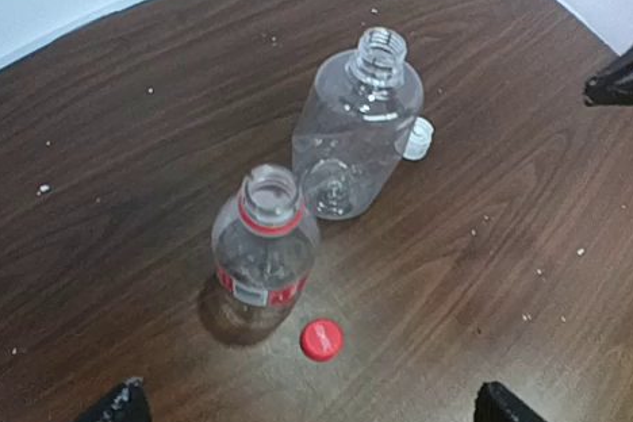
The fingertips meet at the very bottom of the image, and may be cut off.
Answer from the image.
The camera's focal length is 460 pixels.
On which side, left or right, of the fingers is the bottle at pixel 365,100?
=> The answer is right.
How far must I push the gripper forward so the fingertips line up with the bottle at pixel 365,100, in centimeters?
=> Looks like 19.5 centimeters.
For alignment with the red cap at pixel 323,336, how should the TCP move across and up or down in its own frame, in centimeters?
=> You'd move 0.9 centimeters right and 14.8 centimeters down.
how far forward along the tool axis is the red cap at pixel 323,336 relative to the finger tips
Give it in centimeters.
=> Around 17.6 centimeters forward.
